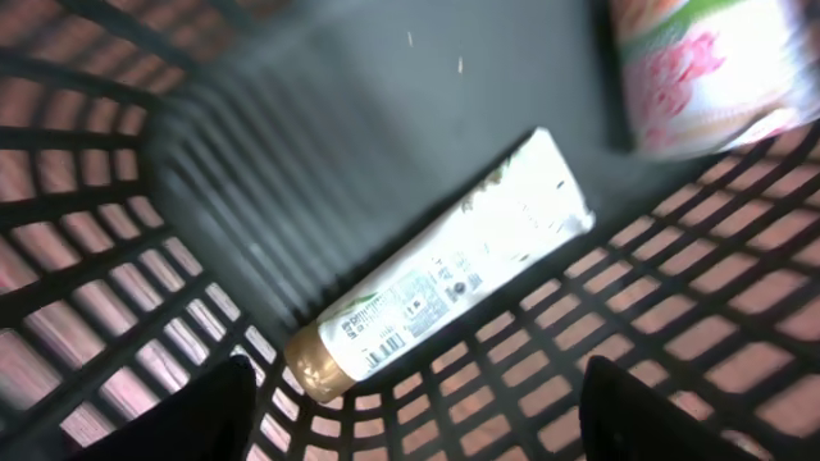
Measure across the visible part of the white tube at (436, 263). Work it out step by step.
True span ≈ 20.9 cm
Edge pixels: (288, 364), (571, 173)
Apparent span = √((571 − 288)² + (364 − 173)²) = 341 px
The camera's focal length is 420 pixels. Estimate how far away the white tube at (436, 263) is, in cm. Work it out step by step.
Depth = focal length × true span ÷ apparent span = 420 × 20.9 ÷ 341 = 25.7 cm
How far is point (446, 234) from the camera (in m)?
0.250
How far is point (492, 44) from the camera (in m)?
0.255
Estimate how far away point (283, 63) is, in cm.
24.6
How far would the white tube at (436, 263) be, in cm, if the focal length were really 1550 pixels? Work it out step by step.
Depth = focal length × true span ÷ apparent span = 1550 × 20.9 ÷ 341 = 95.0 cm
